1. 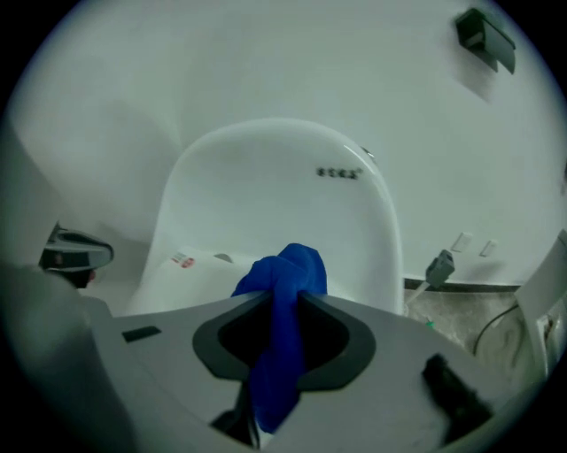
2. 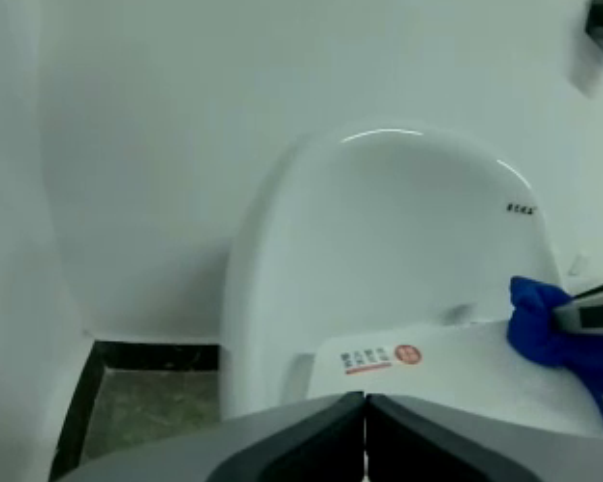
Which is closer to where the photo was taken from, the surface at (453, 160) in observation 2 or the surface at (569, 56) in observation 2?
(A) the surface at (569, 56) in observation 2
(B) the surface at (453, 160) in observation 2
(B) the surface at (453, 160) in observation 2
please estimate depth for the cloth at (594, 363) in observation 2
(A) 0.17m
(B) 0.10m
(A) 0.17m
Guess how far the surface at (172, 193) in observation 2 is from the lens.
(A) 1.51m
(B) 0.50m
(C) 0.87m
(B) 0.50m
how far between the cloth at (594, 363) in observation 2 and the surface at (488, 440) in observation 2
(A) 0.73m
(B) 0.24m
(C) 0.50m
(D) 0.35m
(B) 0.24m
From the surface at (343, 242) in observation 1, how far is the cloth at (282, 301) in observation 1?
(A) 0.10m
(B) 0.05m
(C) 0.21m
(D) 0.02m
(A) 0.10m
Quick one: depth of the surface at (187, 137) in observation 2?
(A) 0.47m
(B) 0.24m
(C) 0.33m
(A) 0.47m
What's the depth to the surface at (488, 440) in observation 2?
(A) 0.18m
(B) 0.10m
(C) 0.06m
(C) 0.06m
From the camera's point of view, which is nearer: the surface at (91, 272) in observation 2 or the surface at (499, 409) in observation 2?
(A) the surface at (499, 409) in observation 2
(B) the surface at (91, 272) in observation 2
(A) the surface at (499, 409) in observation 2
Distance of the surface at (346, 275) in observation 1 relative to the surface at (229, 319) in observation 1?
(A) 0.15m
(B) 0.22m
(A) 0.15m
